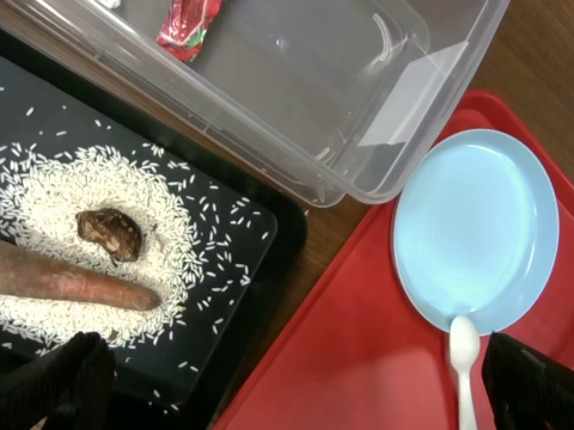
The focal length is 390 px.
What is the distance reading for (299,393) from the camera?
31.5 centimetres

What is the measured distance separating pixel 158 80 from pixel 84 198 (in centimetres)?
9.5

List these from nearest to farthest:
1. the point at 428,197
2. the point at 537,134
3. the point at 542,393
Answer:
the point at 542,393 < the point at 428,197 < the point at 537,134

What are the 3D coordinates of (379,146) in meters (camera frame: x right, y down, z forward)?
(0.062, -0.046, 0.257)

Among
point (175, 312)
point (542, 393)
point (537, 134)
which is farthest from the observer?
point (537, 134)

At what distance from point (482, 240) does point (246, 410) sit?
257mm

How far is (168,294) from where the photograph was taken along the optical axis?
282mm

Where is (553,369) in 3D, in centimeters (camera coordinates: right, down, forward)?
(5.0, 2.9, 7.0)

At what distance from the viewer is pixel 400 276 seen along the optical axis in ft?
1.06

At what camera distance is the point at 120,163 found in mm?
270

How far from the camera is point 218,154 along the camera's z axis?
0.29 meters

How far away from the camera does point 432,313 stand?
332mm

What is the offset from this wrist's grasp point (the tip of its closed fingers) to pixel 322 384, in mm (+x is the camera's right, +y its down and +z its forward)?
(28, 107, 226)

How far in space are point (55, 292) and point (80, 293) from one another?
1.4 cm

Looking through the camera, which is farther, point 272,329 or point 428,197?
point 428,197

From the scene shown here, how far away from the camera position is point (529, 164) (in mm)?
356

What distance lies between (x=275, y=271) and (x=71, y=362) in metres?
0.22

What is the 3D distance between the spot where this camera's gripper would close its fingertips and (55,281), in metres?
0.20

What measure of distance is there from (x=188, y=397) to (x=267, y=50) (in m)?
0.27

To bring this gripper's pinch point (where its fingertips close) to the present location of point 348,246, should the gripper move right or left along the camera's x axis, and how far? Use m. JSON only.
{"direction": "right", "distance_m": 0.049}

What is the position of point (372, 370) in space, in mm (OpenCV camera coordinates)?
(75, 136, 334)

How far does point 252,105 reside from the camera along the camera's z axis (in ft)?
0.97

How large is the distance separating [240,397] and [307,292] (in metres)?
0.10

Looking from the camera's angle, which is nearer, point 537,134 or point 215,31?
point 215,31

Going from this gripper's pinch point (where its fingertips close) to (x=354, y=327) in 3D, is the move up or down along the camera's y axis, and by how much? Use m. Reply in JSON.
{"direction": "down", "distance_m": 0.062}

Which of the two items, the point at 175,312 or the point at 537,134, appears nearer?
the point at 175,312

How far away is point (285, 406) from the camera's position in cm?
31.2
